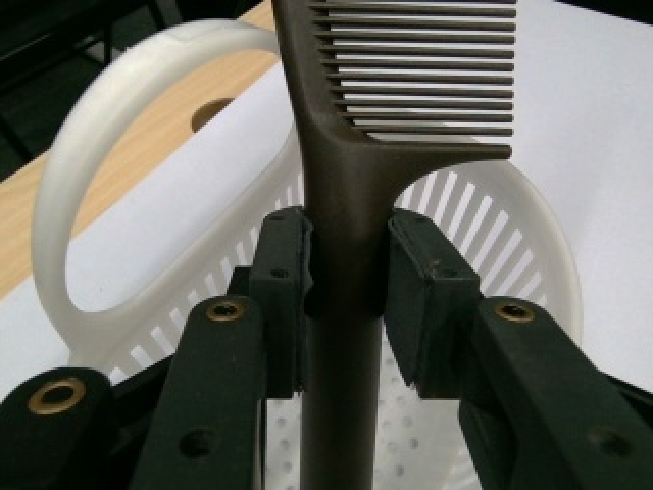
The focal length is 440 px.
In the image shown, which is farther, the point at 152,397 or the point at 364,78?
the point at 364,78

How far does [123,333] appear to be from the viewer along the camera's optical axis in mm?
103

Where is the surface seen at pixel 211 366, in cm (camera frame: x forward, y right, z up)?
(6.1, -1.6, -1.7)

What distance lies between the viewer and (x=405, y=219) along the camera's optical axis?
0.104 m

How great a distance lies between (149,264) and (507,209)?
17.1 cm

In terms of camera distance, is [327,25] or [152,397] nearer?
[152,397]

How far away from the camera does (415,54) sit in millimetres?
101

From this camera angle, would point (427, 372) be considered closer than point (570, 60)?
Yes

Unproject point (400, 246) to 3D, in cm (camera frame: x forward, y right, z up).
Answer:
(9.2, 1.5, 0.0)

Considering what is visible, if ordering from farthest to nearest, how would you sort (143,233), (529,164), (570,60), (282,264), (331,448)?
1. (570,60)
2. (529,164)
3. (143,233)
4. (331,448)
5. (282,264)

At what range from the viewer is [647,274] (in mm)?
221

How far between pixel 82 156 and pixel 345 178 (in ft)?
0.166

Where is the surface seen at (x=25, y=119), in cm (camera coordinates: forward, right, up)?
(125.4, -87.5, 36.5)

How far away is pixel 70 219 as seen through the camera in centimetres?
7.5

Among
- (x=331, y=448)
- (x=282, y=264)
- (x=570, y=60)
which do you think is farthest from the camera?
(x=570, y=60)

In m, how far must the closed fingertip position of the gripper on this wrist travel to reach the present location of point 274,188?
0.040

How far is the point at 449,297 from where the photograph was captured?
79mm

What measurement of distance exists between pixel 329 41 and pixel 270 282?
58 mm

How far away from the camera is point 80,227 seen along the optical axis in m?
0.261

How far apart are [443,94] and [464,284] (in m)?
0.047

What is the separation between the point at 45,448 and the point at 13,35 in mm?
975

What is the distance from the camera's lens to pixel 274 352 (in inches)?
3.15

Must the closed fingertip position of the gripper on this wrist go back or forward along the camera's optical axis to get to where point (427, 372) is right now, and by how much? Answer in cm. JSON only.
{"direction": "back", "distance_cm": 2.8}

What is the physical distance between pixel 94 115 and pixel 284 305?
45mm

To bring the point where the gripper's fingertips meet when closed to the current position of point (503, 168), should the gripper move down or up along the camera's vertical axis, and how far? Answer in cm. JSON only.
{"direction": "up", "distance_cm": 2.4}

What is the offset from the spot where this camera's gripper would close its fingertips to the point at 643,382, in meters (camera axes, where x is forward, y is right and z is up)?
(0.078, 0.127, -0.056)

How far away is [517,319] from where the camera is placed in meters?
0.073
